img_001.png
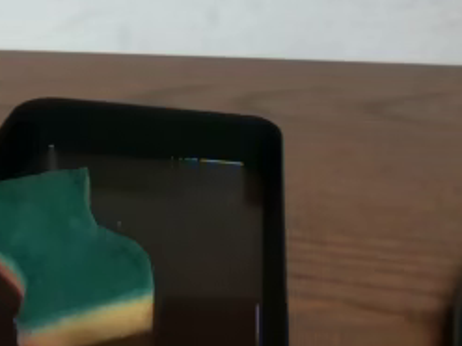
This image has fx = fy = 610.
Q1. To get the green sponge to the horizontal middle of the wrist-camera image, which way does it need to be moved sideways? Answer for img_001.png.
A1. Right.

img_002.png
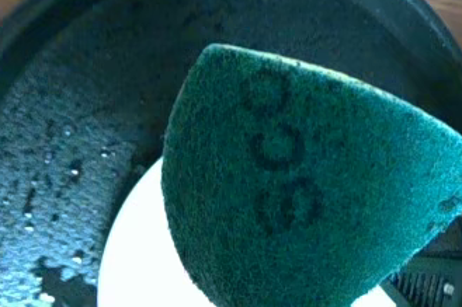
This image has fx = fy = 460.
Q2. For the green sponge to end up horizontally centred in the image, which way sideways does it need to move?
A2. Left.

